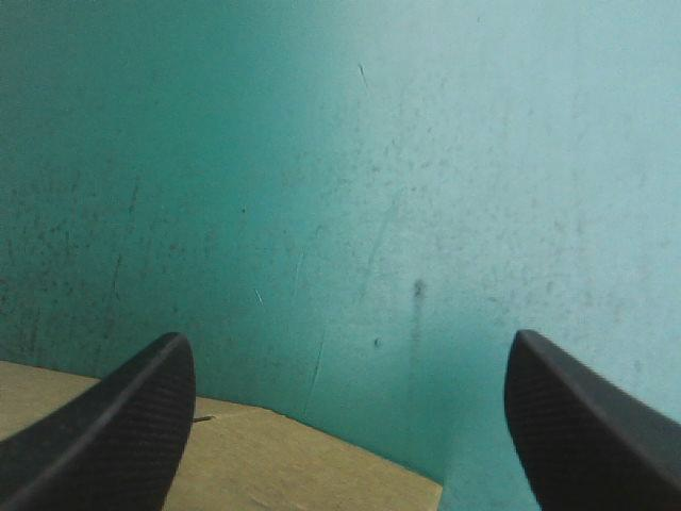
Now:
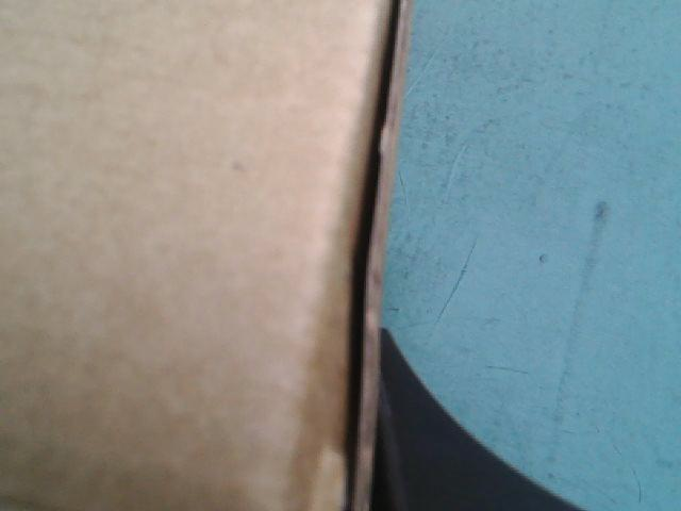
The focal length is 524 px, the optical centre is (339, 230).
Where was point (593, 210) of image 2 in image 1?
[412, 289]
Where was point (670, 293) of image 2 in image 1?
[484, 350]
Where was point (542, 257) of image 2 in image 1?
[376, 341]
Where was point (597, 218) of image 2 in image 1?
[416, 296]
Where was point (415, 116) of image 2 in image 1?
[259, 238]
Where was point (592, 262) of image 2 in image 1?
[416, 336]
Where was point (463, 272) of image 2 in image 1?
[317, 367]
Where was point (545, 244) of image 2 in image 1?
[377, 328]
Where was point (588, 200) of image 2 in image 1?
[407, 281]
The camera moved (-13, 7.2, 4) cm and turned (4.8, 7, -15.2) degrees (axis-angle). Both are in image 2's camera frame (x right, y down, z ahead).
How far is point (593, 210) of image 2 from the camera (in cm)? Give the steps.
Match in image 1: (412, 289)
Lens distortion: small
Corrected for the turn = (412, 289) rotated by (-4.8, -7, 15.2) degrees = (325, 342)
Shift in x = 325 - 593 = -268 px
Pixels from centre = 325 - 339 = -14 px
Depth = (focal length * move right - pixels from centre * move ahead) / shift = (524 * (-13) - (-14) * 4) / (-268) = (-6812 - (-56)) / (-268) = -6756 / (-268) = 25.2 cm
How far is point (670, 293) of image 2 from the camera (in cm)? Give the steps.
Match in image 1: (484, 350)
Lens distortion: small
Corrected for the turn = (484, 350) rotated by (-4.8, -7, 15.2) degrees = (378, 419)
Shift in x = 378 - 670 = -292 px
Pixels from centre = 378 - 339 = 39 px
Depth = (focal length * move right - pixels from centre * move ahead) / shift = (524 * (-13) - 39 * 4) / (-292) = (-6812 - 156) / (-292) = -6968 / (-292) = 23.9 cm
